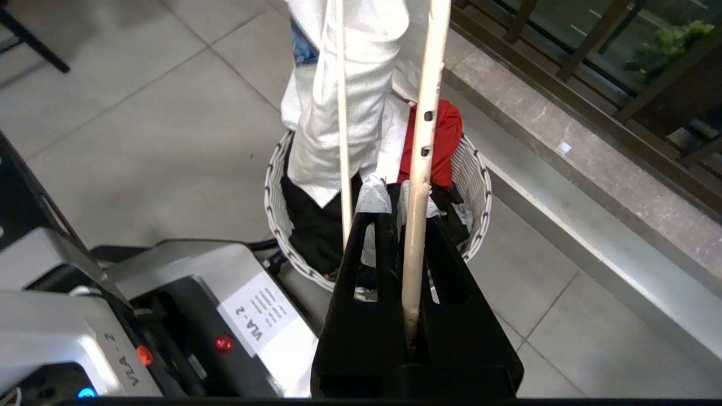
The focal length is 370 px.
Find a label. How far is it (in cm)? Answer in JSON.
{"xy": [259, 309], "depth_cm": 60.1}
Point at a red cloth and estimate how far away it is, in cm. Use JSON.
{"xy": [449, 126], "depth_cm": 59.9}
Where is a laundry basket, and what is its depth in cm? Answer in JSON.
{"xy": [472, 179], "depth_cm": 63.8}
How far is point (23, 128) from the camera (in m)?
0.982
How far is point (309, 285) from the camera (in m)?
0.844
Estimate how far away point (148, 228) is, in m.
0.897
